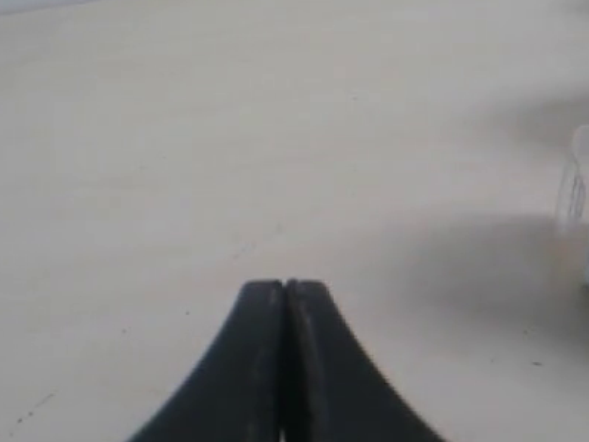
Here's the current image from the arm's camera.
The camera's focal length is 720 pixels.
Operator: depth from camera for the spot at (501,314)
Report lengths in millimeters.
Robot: approx. 335mm
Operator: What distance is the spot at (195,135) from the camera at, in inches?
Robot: approx. 18.4in
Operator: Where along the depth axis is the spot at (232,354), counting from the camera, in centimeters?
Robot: approx. 9.3cm
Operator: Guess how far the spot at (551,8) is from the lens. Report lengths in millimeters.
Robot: approx. 538mm
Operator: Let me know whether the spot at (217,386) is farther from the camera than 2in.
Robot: yep
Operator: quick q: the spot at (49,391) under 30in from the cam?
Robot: yep
